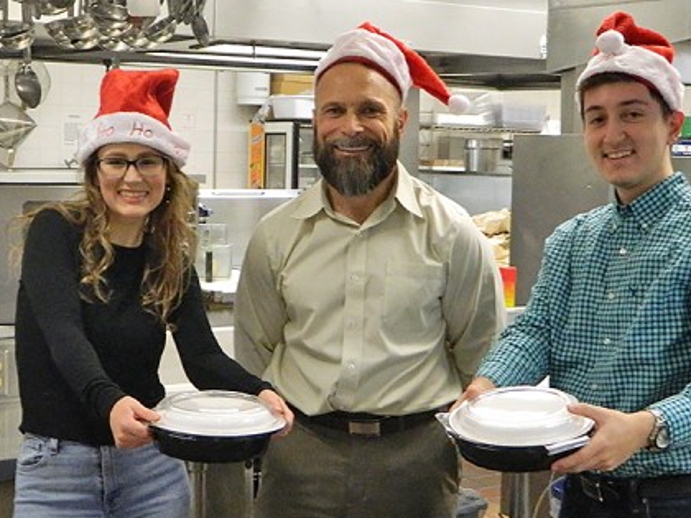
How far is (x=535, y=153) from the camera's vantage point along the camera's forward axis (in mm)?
5050

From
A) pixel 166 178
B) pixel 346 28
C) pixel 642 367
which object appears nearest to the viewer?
pixel 642 367

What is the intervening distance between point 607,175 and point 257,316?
2.99 ft

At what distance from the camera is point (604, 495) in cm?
221

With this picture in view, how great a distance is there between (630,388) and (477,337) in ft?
2.13

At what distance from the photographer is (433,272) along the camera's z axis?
274 centimetres

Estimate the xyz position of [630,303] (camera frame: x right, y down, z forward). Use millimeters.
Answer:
(479, 74, 2207)

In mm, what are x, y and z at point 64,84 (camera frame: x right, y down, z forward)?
(-2043, -1270, 9464)

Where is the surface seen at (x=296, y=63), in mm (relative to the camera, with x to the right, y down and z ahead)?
(-225, -909, 6060)

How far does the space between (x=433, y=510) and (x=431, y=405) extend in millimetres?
218

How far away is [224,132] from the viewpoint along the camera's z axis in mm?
10175

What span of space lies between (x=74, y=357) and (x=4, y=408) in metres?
1.36

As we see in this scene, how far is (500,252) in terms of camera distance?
5915 millimetres

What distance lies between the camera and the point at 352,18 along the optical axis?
17.8ft

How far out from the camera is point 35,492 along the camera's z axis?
2.46m

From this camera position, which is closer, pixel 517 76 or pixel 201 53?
pixel 201 53

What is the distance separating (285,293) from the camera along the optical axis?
2779 mm

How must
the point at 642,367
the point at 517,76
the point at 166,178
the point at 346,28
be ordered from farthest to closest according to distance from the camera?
the point at 517,76
the point at 346,28
the point at 166,178
the point at 642,367

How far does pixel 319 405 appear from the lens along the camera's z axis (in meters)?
2.69

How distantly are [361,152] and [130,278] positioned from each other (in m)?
0.53

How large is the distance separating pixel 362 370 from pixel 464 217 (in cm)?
43

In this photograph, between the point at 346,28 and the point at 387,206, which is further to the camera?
the point at 346,28
